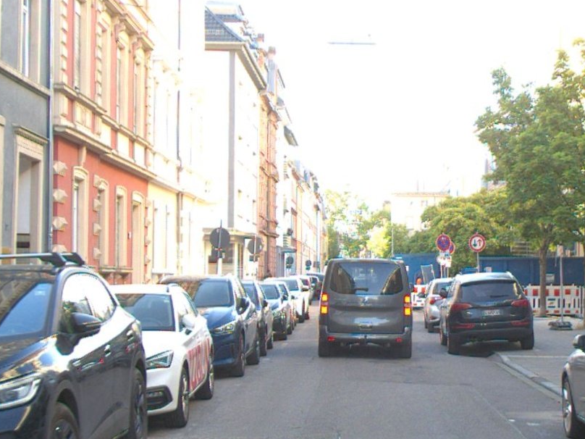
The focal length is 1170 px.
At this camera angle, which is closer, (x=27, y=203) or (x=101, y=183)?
(x=27, y=203)

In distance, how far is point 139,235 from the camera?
113ft

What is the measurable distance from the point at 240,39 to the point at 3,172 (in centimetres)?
4401

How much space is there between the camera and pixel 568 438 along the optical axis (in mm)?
11327

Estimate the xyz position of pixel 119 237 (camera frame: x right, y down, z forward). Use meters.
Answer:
(-4.58, 0.47, 31.70)

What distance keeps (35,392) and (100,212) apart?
2266 centimetres

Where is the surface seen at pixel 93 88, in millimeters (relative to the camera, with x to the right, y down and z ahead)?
(-4510, -2821, 27246)

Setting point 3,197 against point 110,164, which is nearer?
point 3,197

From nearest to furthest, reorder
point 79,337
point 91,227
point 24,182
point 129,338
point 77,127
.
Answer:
point 79,337
point 129,338
point 24,182
point 77,127
point 91,227

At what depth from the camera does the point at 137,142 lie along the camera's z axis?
33.3m

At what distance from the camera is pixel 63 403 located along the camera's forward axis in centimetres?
784

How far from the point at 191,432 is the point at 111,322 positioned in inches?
106

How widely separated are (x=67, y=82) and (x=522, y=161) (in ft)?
44.7

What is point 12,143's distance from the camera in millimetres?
21570

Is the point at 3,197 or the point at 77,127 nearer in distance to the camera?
the point at 3,197

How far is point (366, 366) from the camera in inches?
787

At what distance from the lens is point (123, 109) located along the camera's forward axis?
32.2 metres

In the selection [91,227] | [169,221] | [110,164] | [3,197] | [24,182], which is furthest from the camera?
[169,221]

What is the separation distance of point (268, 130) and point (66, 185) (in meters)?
55.0

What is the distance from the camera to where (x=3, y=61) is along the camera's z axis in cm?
2112

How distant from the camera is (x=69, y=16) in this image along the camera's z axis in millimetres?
25202

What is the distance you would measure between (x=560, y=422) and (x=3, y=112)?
12257 mm

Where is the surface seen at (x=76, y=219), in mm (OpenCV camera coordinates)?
(-4747, 2, 26408)
